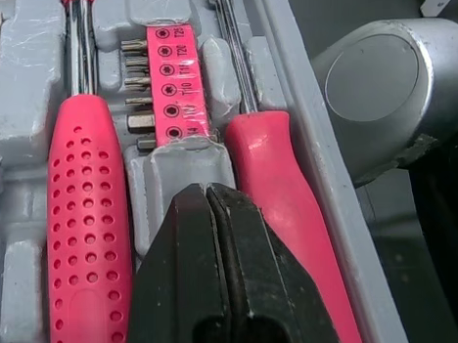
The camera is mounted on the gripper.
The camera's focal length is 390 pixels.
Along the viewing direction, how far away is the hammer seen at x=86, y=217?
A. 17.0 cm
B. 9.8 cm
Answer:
B.
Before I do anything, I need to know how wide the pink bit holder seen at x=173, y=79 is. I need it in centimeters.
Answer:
1.6 cm
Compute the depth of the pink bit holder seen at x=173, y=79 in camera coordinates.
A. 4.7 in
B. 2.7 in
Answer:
A.
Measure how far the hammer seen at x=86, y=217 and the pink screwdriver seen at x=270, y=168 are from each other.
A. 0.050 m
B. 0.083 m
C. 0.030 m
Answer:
A.
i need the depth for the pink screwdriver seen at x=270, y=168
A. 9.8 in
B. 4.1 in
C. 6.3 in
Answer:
B.
